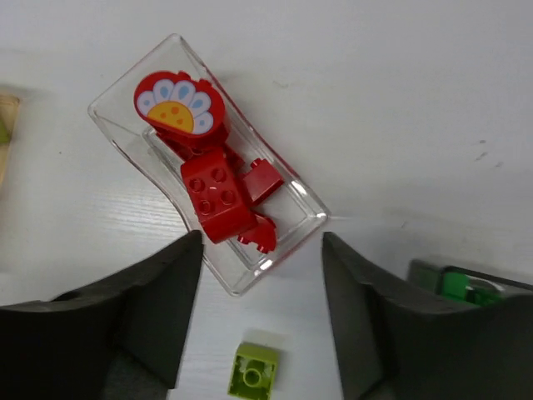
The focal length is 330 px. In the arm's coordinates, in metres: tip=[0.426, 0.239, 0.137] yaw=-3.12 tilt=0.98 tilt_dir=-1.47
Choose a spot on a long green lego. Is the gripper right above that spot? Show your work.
Long green lego: at (254, 370)
Where the gripper would land: (283, 235)
Gap right in the image ≈ -0.020 m
Gap up in the image ≈ -0.099 m
Image right, in the arm's axes = (cos(yaw), sin(yaw)) = (cos(-3.12), sin(-3.12)) = (-1.000, -0.022)
Image up, in the arm's axes = (-sin(yaw), cos(yaw)) = (0.022, -1.000)
Move = gap right * image right + gap up * image up = -0.020 * (-1.000, -0.022) + (-0.099) * (0.022, -1.000) = (0.018, 0.099) m
New position = tip + move = (0.426, 0.239) + (0.018, 0.099) = (0.444, 0.338) m
Distance to move = sqrt(0.018^2 + 0.099^2) = 0.101 m
Lined up (within 0.02 m)? 0.101 >= 0.02, so no
